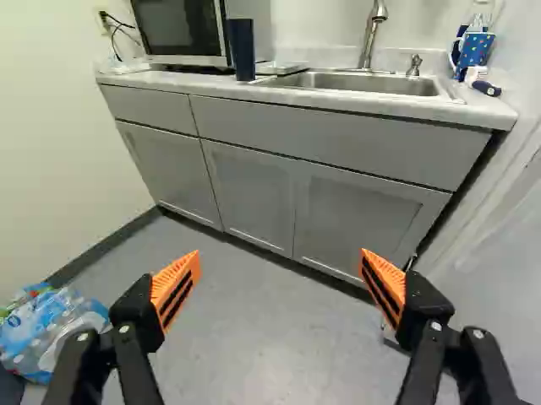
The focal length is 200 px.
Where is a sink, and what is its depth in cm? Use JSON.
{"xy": [363, 83], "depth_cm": 79.3}
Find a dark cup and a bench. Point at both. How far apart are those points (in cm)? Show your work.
Dark cup: pixel (243, 50), depth ~ 61.2 cm
Bench: pixel (338, 101), depth ~ 49.9 cm
Offset in the image plane ~ 34.3 cm
Depth offset = 61.2 - 49.9 = 11.3 cm
Straight-line distance = sqrt(offset in the image plane**2 + depth offset**2) = sqrt(34.3**2 + 11.3**2) = 36.1 cm
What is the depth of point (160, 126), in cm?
83.6
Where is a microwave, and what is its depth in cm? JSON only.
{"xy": [179, 29], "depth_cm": 74.6}
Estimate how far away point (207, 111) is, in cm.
68.7
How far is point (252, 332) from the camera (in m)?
0.784
